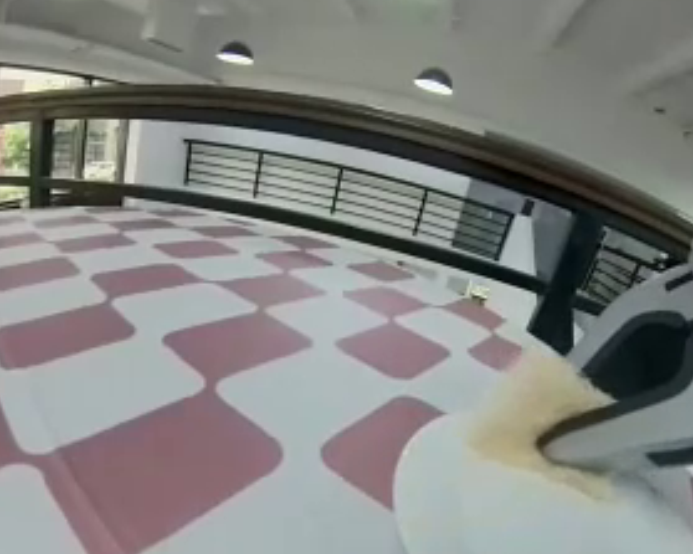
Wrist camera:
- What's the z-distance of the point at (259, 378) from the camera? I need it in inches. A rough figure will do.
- 8 inches
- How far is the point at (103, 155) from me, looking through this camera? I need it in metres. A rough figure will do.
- 5.83 metres
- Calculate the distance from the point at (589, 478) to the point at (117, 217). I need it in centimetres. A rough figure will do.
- 65 centimetres
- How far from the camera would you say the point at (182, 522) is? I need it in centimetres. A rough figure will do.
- 11 centimetres
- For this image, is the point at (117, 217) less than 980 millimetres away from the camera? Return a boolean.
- true
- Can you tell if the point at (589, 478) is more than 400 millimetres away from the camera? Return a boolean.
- false
